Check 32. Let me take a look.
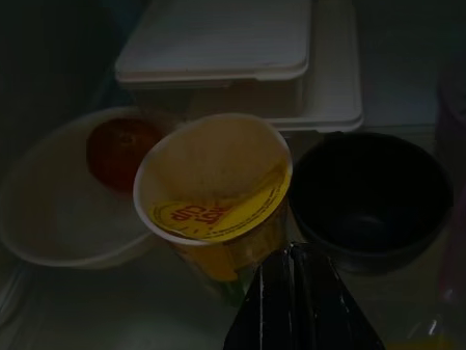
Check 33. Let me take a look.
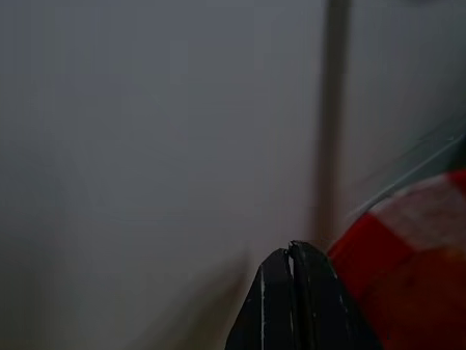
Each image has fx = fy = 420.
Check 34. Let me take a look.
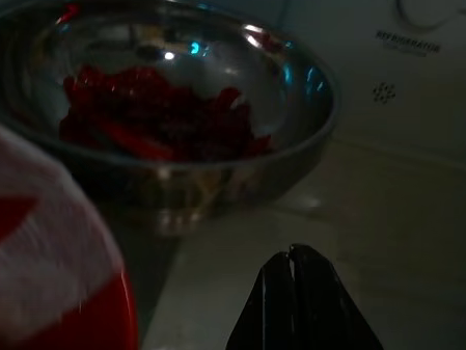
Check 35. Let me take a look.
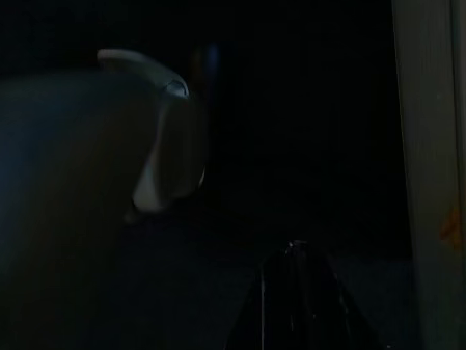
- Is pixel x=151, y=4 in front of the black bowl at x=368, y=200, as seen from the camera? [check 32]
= No
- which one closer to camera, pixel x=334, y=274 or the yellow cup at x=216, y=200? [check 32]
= pixel x=334, y=274
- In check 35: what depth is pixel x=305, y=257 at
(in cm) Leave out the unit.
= 9.6
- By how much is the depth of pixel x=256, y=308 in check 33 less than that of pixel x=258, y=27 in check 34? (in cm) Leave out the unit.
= 18.2
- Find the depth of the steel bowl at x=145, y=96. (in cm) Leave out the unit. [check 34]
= 25.1
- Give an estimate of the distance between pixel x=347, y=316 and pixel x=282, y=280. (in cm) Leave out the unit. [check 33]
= 1.6
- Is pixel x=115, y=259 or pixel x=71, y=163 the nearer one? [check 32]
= pixel x=115, y=259
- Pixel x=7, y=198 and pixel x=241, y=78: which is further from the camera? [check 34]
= pixel x=241, y=78
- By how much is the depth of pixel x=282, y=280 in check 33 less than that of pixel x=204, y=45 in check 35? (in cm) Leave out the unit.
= 55.4
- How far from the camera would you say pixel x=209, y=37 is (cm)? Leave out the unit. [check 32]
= 33.8
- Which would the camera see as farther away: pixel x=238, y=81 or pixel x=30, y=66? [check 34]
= pixel x=238, y=81
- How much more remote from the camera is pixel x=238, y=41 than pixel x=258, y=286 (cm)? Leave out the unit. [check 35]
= 54.7
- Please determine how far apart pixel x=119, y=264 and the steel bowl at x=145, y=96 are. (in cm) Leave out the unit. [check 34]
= 13.0
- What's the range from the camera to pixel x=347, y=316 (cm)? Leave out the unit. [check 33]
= 7.6
